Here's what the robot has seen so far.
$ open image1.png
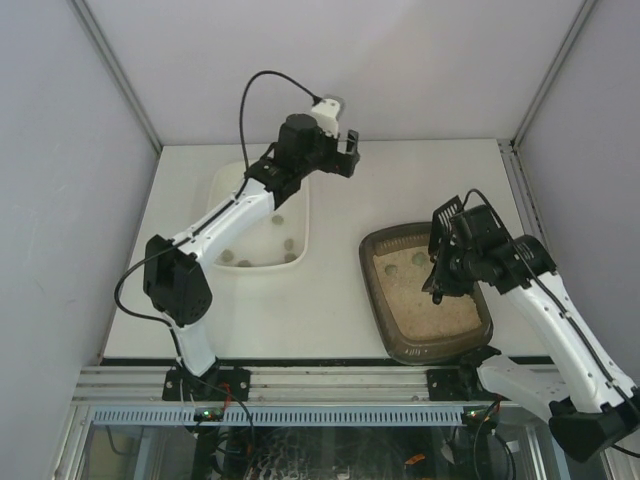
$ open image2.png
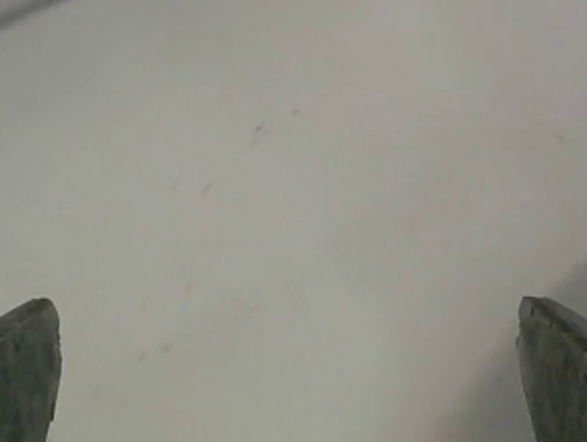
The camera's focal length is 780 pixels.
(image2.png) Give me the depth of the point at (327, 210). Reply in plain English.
In camera coordinates, the point at (327, 210) has a depth of 45.0 centimetres.

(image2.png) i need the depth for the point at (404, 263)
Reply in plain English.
The distance between the lens and the point at (404, 263) is 44.2 centimetres.

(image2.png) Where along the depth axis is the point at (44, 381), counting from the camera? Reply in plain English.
The distance between the lens and the point at (44, 381) is 14.0 centimetres.

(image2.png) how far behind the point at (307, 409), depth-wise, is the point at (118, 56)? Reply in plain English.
Relative to the point at (307, 409), the point at (118, 56) is further back by 6.9 centimetres.

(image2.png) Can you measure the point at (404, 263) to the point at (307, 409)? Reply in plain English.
The straight-line distance between the point at (404, 263) and the point at (307, 409) is 9.9 centimetres.

